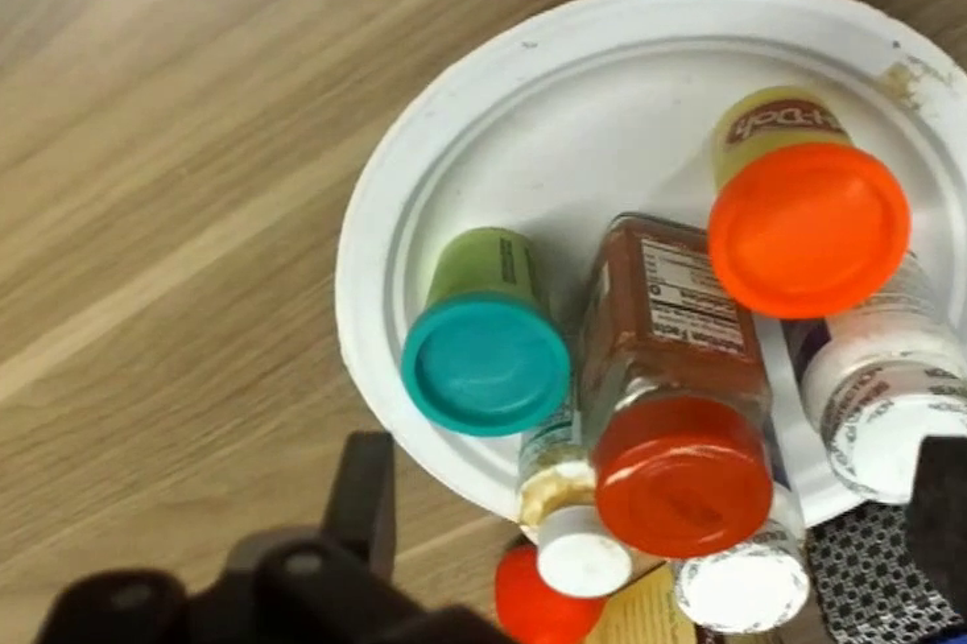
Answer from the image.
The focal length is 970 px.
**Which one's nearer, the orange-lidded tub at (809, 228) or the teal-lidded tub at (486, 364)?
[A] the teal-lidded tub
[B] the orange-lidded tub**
B

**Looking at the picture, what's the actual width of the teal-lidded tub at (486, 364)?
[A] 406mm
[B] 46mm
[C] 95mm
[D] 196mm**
B

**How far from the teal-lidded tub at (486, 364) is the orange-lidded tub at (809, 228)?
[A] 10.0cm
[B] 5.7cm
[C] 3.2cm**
A

